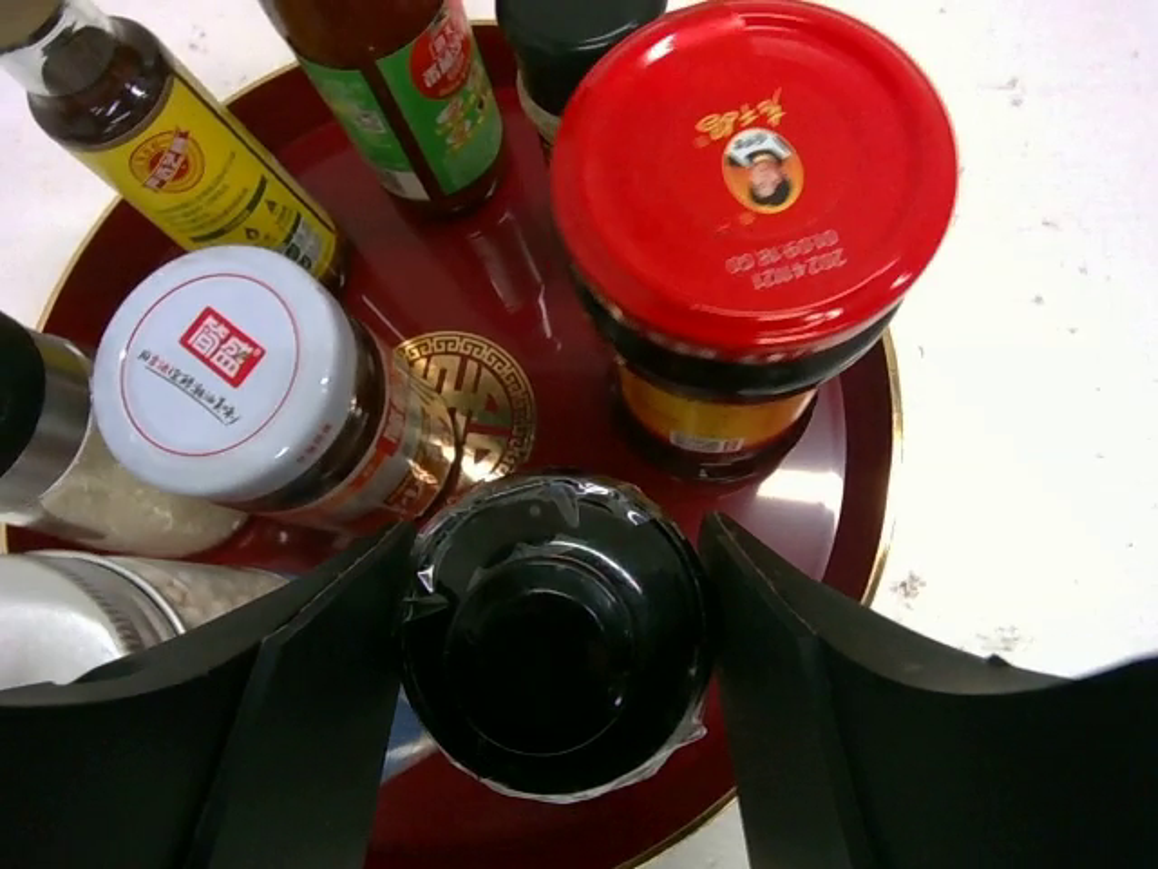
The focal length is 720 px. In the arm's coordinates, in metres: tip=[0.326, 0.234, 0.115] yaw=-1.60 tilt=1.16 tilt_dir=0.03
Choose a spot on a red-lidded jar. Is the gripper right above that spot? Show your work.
Red-lidded jar: pixel (753, 163)
Spot straight below the gripper: (558, 533)
Offset right in the picture ~ 0.041 m
Offset up in the picture ~ 0.051 m
Picture right, in the arm's axes = (cos(yaw), sin(yaw)) = (cos(-1.60), sin(-1.60)) = (-0.029, -1.000)
Picture up, in the arm's axes = (-sin(yaw), cos(yaw)) = (1.000, -0.029)
Move = offset right * picture right + offset up * picture up = 0.041 * (-0.029, -1.000) + 0.051 * (1.000, -0.029) = (0.050, -0.042) m
Target = tip + move = (0.326, 0.234) + (0.050, -0.042) = (0.376, 0.192) m
Length of the move = sqrt(0.050**2 + (-0.042)**2) = 0.065 m
Lined up (within 0.02 m)? 0.065 >= 0.02, so no
